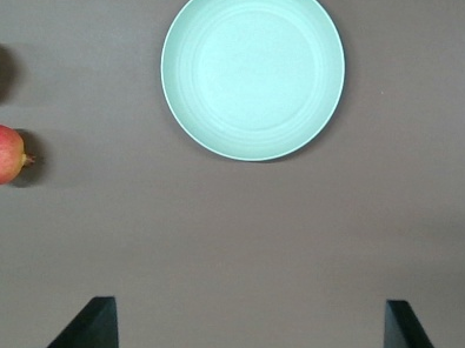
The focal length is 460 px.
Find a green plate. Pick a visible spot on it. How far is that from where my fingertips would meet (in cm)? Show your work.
Where the fingertips would meet: at (255, 309), depth ≈ 16.4 cm
Green plate: at (253, 68), depth ≈ 57.8 cm
Forward = object depth − fingertip depth = 57.8 − 16.4 = 41.4 cm
Right of the fingertips ≈ -2.9 cm
Down from the fingertips ≈ -15.5 cm
Distance = √(forward² + right² + down²) = √(41.4² + (-2.9)² + (-15.5)²) = 44.3 cm
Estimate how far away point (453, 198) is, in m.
0.581
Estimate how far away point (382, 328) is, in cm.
59.6
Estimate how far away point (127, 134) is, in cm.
59.8
